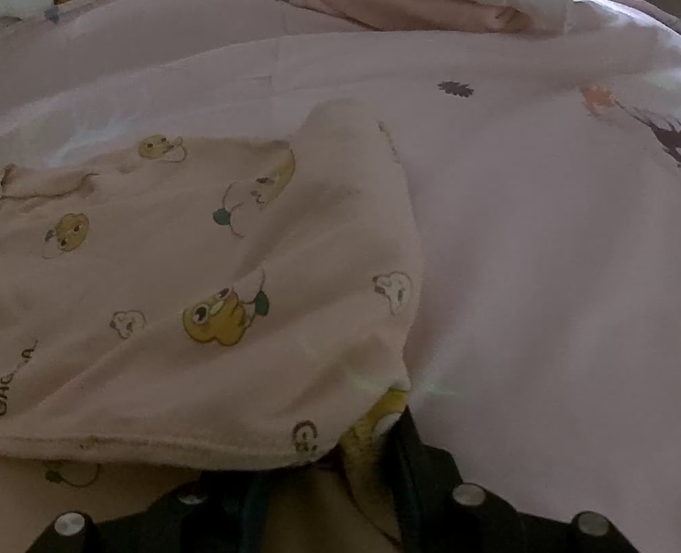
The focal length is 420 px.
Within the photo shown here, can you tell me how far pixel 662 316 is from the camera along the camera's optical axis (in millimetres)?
124

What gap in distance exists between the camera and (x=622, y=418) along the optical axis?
0.098 m

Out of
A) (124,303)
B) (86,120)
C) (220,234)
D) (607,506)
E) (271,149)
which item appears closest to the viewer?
(607,506)

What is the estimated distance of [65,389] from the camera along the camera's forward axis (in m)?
0.098

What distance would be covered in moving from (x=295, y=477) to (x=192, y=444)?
1.12 inches

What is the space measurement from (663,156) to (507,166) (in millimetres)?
144

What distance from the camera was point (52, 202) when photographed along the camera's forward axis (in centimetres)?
17.9

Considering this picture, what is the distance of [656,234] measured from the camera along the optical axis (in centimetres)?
15.6

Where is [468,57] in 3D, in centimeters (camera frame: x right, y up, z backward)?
(9.7, 16.9, -27.7)

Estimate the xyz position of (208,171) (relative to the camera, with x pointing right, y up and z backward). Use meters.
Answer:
(-0.061, 0.049, -0.183)

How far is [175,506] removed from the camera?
70mm

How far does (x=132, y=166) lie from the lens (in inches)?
7.55

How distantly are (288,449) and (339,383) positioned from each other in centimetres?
1.9

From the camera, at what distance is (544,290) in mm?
135

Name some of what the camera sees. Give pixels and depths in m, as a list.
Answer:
- pink bed [574,277]: 0.138 m

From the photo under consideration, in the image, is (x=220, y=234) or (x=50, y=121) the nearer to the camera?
(x=220, y=234)

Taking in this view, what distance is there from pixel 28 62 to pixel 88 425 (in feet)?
1.593

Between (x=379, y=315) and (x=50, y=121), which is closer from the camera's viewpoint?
(x=379, y=315)
